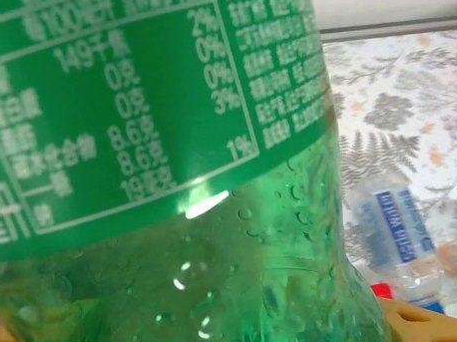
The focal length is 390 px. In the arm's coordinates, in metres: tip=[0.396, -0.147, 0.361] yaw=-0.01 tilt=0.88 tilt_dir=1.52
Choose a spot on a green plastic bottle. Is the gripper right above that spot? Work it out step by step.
Green plastic bottle: pixel (160, 134)
Spot straight below the gripper: (233, 319)
Error right in the image ≈ -0.011 m
Error up in the image ≈ 0.019 m
Image right, in the arm's axes = (cos(yaw), sin(yaw)) = (cos(-0.01), sin(-0.01)) = (1.000, -0.010)
Image up, in the arm's axes = (-sin(yaw), cos(yaw)) = (0.010, 1.000)
Move = error right × image right + error up × image up = -0.011 × (1.000, -0.010) + 0.019 × (0.010, 1.000) = (-0.011, 0.019) m
Goal = tip + move = (0.396, -0.147) + (-0.011, 0.019) = (0.385, -0.128) m
Distance to move = √((-0.011)² + 0.019²) = 0.022 m
Lined up (within 0.02 m)? 0.022 ≥ 0.02, so no
